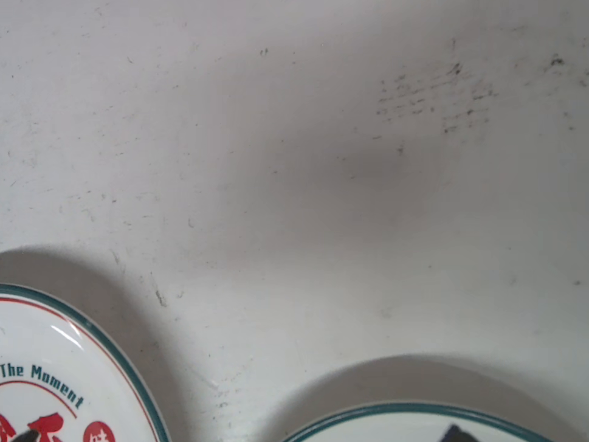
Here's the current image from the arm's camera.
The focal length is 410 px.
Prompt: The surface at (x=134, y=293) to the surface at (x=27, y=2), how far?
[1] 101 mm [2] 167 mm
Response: [2] 167 mm

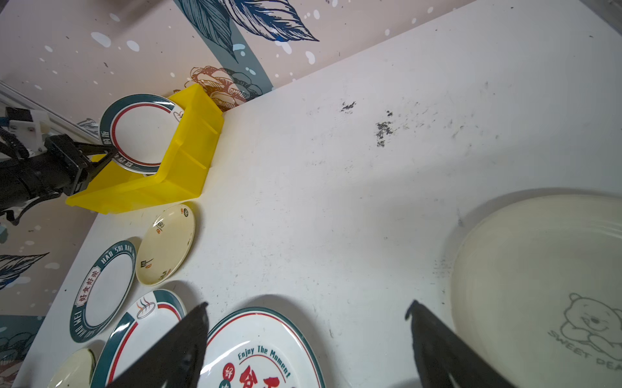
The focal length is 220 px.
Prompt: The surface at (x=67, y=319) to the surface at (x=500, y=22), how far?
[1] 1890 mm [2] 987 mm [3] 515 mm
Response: [2] 987 mm

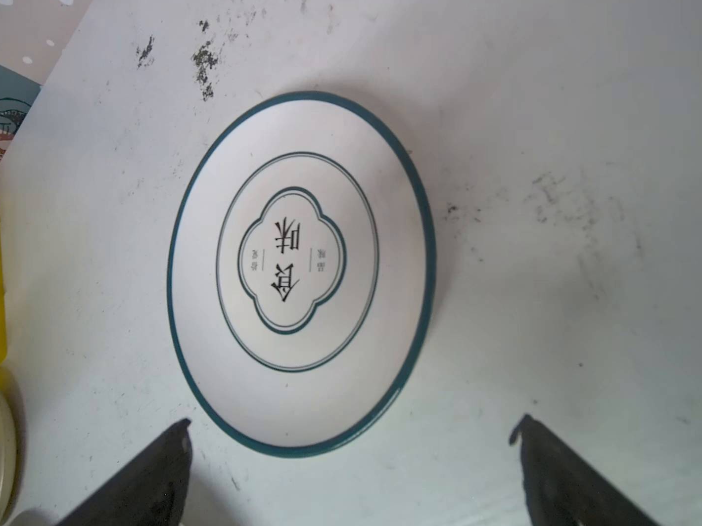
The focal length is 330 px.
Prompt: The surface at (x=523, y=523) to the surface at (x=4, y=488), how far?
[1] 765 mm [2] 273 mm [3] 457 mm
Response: [3] 457 mm

